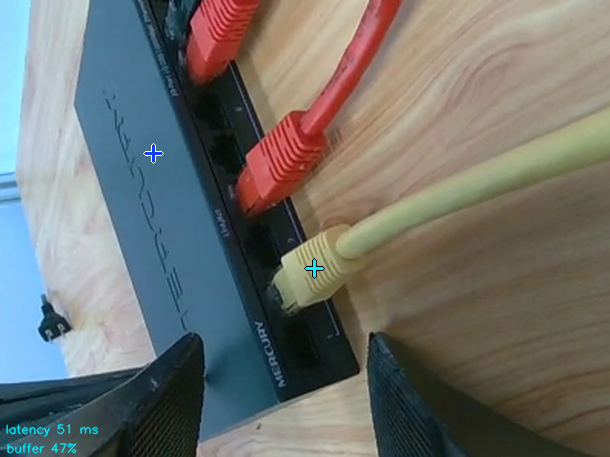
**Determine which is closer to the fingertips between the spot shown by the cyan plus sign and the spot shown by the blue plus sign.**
the spot shown by the cyan plus sign

